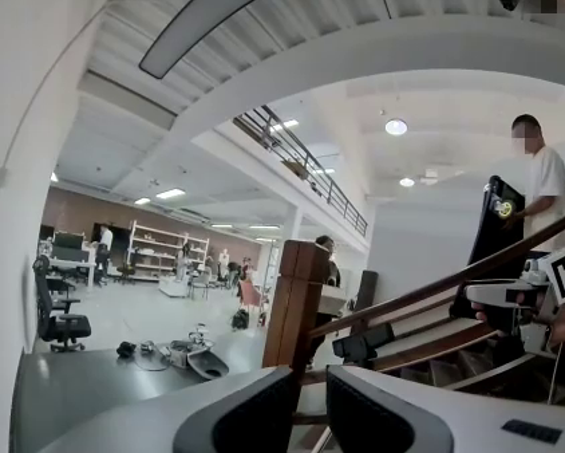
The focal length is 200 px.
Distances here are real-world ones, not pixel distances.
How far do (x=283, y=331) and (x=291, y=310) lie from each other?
10.0 cm

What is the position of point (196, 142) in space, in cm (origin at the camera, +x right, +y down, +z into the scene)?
(-99.5, -98.3, 229.3)

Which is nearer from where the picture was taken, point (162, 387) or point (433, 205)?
point (162, 387)

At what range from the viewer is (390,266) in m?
1.855

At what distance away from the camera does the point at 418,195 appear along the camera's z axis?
75.71 inches

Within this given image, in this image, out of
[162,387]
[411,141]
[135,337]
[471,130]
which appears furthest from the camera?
[411,141]

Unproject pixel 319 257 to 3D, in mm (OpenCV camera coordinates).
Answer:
(150, 128, 815)

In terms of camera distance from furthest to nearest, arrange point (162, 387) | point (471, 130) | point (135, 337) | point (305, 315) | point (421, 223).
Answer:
point (471, 130) > point (135, 337) > point (421, 223) > point (162, 387) > point (305, 315)

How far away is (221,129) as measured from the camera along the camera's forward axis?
248.5 centimetres

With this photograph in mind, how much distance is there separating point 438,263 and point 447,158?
426.2 centimetres

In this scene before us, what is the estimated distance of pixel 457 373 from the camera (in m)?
0.927

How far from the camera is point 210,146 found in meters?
2.436

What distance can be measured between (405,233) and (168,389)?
2.619 meters

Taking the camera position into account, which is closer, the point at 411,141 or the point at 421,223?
the point at 421,223

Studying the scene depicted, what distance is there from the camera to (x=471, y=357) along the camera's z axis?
0.916 m

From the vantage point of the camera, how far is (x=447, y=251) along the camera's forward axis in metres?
1.543

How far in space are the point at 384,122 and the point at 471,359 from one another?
16.065 feet

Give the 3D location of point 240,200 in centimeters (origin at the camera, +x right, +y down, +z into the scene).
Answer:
(-91.1, -57.3, 446.7)

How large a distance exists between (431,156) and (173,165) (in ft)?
18.614

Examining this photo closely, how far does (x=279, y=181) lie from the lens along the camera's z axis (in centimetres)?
342.8

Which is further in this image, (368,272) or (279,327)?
(368,272)

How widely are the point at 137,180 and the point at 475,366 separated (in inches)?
224.91

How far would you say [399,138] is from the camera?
174.04 inches
